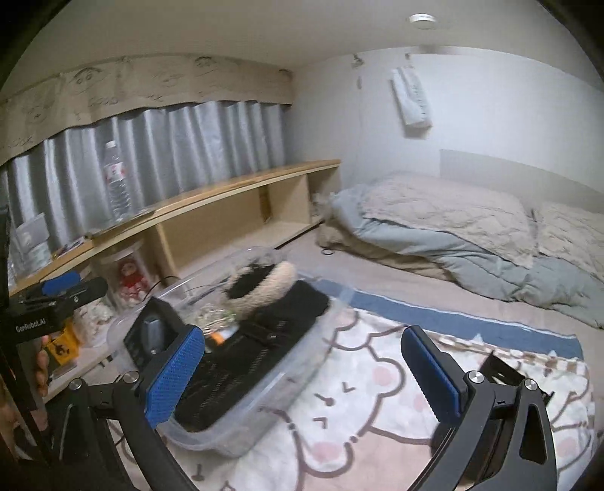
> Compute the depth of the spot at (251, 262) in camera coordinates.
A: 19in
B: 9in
A
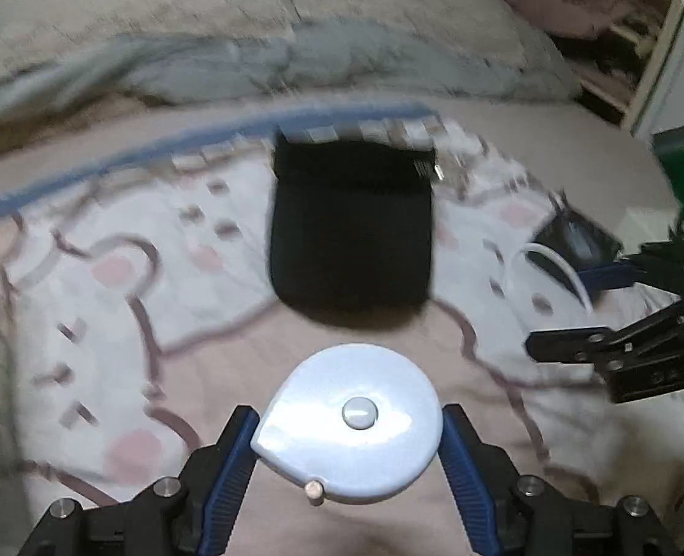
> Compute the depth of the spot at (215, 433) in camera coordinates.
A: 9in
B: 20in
A
